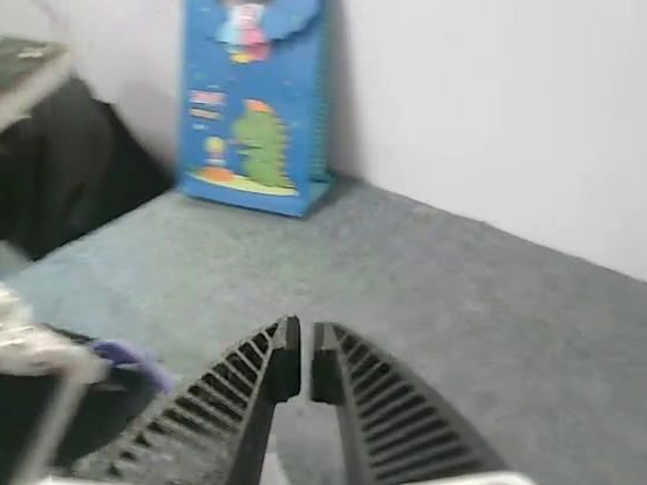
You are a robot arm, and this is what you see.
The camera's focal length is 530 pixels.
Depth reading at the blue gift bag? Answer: About 23.2 in.
